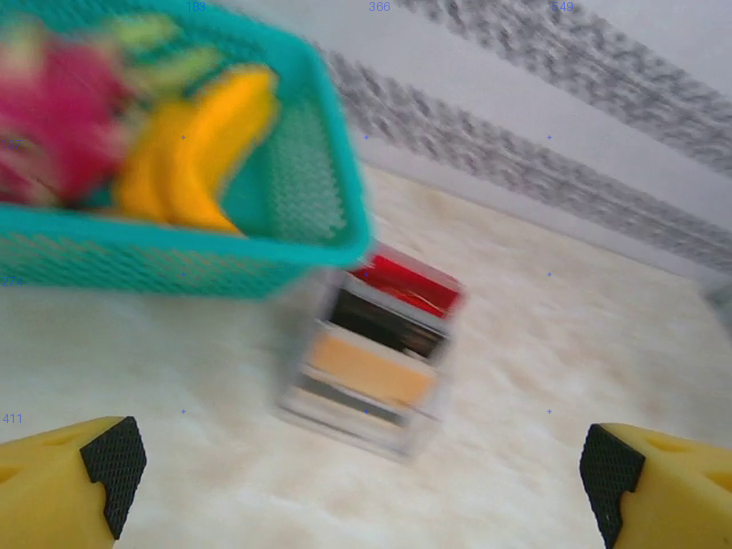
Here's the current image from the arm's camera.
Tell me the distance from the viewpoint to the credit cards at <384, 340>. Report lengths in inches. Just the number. 12.8
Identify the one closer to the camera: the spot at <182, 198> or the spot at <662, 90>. spot at <182, 198>
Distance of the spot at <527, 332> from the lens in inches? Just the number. 19.1
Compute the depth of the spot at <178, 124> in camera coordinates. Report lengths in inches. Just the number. 13.0
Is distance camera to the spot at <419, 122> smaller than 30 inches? Yes
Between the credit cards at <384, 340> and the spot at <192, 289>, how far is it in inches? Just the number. 5.6
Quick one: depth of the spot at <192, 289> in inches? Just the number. 12.7
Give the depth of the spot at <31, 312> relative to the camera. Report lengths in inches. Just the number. 10.9
